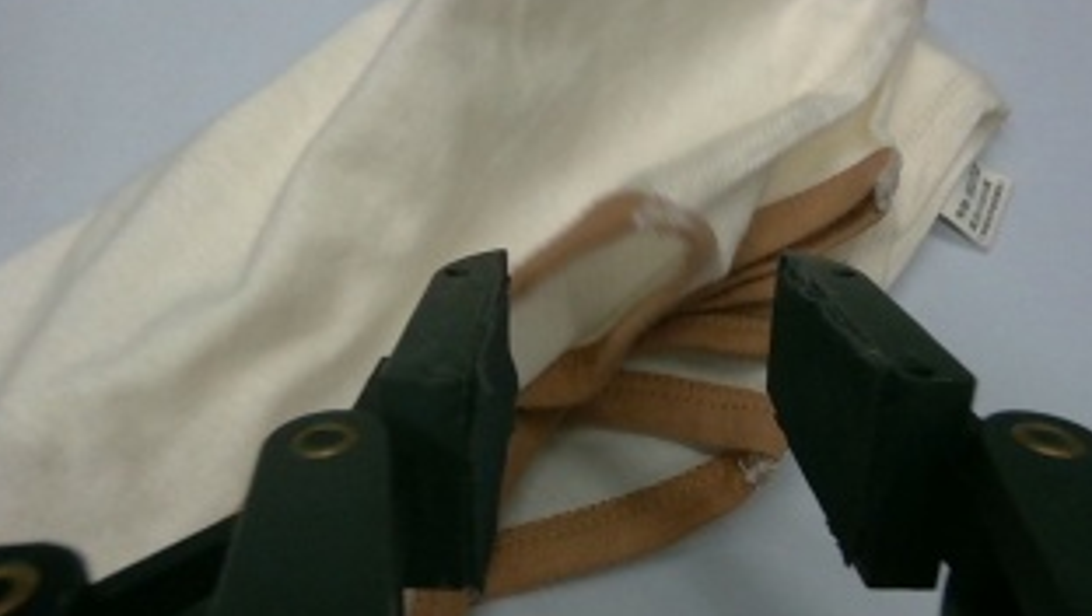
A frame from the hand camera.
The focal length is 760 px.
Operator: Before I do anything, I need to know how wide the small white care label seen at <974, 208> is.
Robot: Approximately 1.2 cm.
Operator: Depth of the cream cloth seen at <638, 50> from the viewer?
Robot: I'd say 17.3 cm.
